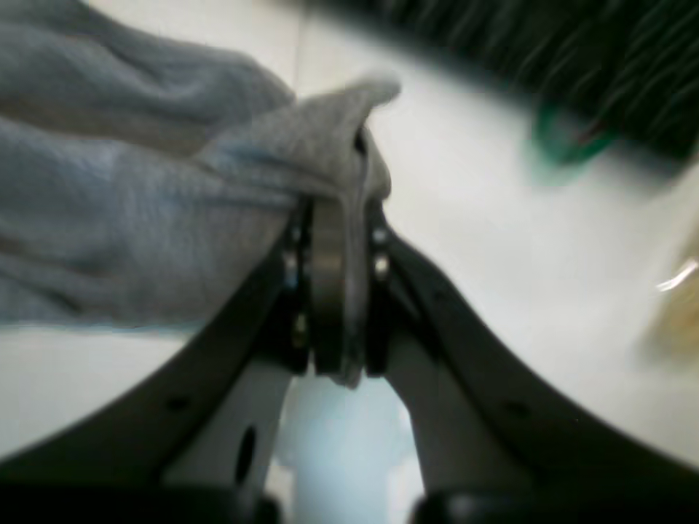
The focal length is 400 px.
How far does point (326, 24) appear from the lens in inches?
12.26

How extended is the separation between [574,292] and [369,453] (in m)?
0.197

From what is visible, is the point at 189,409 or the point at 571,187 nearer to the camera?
the point at 189,409

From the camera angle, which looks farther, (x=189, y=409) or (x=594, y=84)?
(x=594, y=84)

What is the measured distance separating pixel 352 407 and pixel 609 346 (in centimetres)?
20.2

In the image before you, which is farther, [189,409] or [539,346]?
[539,346]

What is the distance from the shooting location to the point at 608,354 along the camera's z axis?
12.04 inches

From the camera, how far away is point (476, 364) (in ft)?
0.212

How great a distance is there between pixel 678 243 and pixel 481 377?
1.148ft

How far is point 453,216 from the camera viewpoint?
0.305 m

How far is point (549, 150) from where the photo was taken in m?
0.317

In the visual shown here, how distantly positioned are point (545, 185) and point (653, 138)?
0.079 meters

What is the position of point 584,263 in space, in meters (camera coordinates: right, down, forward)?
(0.182, 0.001, 0.310)

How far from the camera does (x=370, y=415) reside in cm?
29.1

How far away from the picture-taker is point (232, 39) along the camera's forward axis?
11.47 inches

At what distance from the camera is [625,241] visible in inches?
12.32

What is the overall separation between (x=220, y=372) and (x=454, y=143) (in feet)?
0.943

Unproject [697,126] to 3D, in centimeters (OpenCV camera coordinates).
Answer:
(26.1, -10.1, 29.7)

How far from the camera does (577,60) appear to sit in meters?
0.293

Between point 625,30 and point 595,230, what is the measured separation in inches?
5.95

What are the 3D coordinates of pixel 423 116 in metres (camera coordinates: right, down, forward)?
(0.057, -0.113, 0.310)
